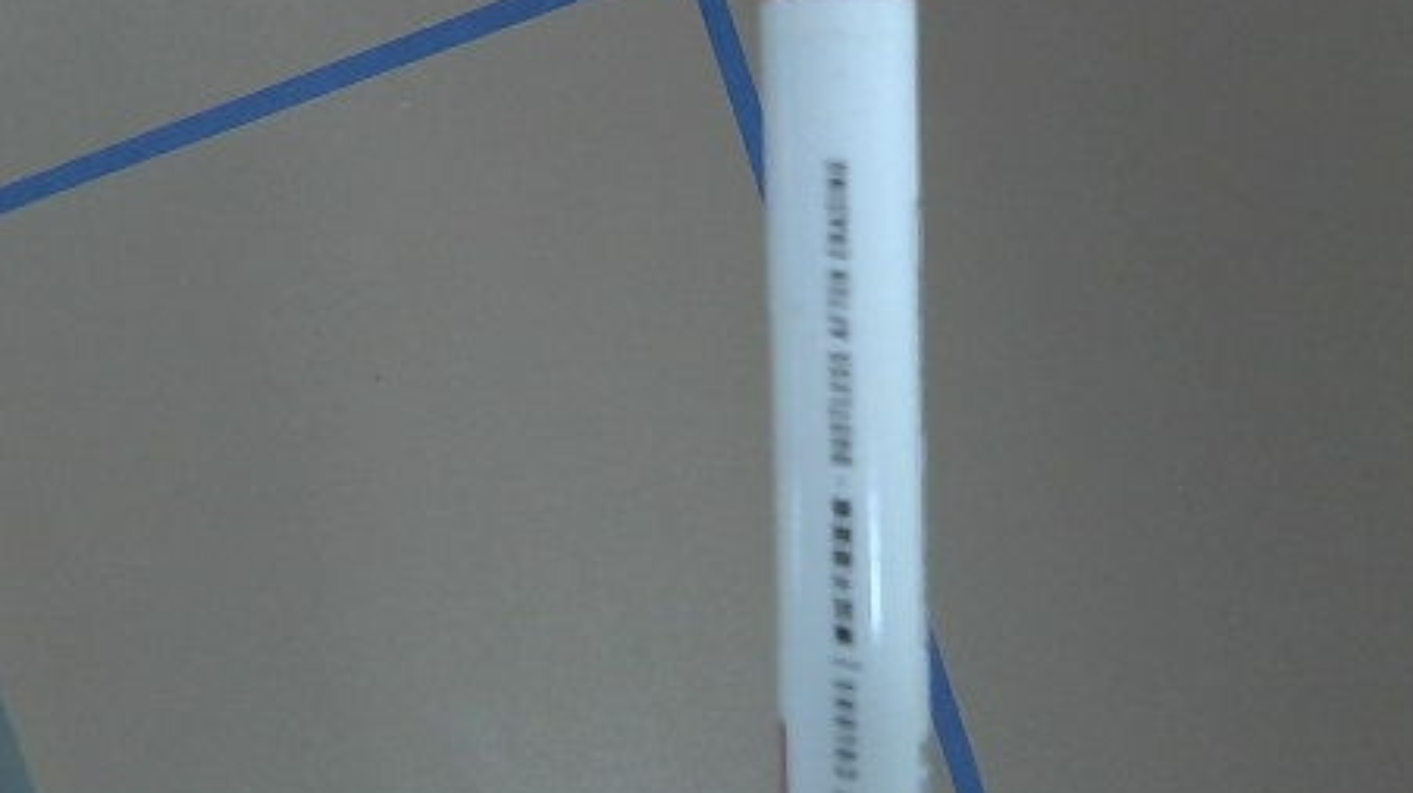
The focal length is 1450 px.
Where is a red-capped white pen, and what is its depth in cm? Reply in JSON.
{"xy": [841, 462], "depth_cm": 12.9}
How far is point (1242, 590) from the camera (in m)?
0.485
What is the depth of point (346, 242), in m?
0.551
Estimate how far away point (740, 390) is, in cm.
52.0
